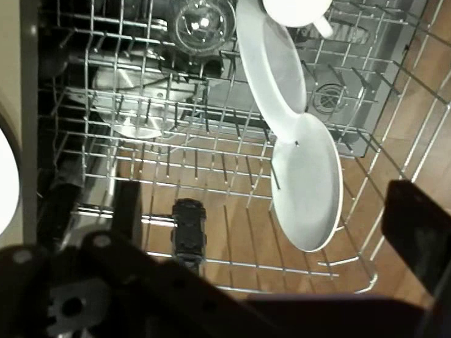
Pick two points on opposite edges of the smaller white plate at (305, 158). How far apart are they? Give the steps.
Actual size ~ 19.0 cm
Edge pixels: (304, 114), (308, 251)
Apparent size = sqrt((308 - 304)**2 + (251 - 114)**2) = 137 px
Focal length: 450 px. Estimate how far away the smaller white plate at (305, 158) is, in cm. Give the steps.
Distance = focal length * actual size / apparent size = 450 * 19.0 / 137 = 62.4 cm
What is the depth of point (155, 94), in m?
0.713
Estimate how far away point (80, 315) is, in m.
0.115
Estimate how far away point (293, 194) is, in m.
0.681
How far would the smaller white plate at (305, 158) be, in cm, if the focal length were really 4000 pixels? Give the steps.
Distance = focal length * actual size / apparent size = 4000 * 19.0 / 137 = 554.7 cm
